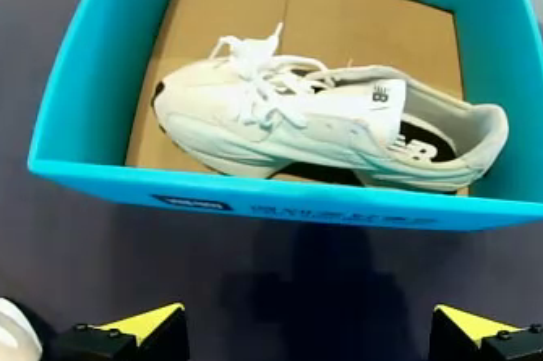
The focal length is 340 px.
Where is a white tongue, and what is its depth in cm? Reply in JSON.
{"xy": [376, 101], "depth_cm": 21.8}
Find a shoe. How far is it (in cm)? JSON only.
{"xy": [250, 112], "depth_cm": 23.6}
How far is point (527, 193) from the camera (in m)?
0.237
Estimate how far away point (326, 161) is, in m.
0.239
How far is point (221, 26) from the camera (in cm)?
33.9
